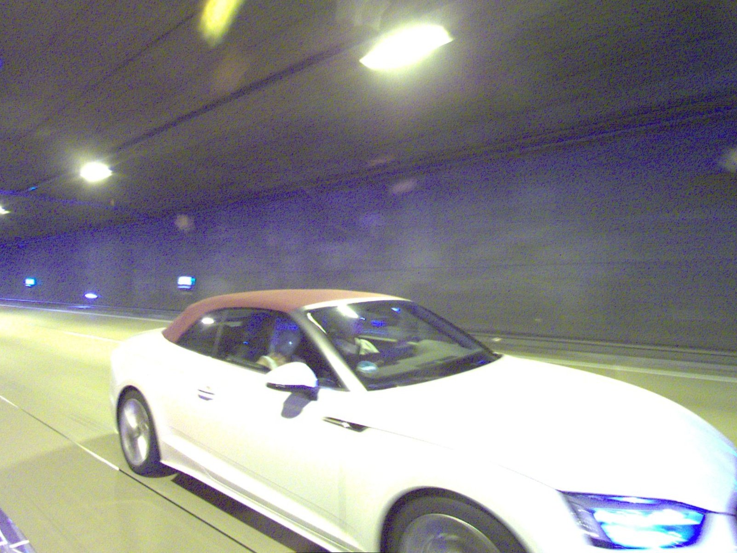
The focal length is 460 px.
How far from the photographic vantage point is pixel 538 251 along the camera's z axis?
402 inches

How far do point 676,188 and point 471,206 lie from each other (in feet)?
13.3

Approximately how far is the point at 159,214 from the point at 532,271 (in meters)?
16.6

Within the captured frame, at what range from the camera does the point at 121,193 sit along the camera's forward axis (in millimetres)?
17067

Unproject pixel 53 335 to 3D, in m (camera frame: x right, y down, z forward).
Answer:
(-8.99, 1.63, 12.71)

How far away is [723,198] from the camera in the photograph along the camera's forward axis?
8.27 meters

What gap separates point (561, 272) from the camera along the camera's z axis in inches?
388

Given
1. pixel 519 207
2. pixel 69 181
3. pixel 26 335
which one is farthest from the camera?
pixel 69 181

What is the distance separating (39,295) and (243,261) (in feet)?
72.1

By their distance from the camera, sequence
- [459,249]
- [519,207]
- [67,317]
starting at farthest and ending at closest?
[67,317] > [459,249] > [519,207]

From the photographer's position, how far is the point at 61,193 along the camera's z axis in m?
17.2

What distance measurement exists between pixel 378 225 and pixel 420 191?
1575 millimetres

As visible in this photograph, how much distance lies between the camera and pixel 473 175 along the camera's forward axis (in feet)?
36.8

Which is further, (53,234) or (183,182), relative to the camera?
(53,234)

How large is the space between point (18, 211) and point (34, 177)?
28.3ft

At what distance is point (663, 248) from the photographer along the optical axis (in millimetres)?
8797

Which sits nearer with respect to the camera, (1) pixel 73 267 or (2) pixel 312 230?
(2) pixel 312 230

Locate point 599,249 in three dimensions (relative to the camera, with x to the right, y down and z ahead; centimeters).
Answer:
(465, -54, 948)

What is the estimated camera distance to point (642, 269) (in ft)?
29.6

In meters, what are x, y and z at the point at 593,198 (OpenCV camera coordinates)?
(4.55, -1.54, 9.58)

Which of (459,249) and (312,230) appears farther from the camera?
(312,230)

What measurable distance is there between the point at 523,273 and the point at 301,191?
304 inches

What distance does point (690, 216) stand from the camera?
8561 mm
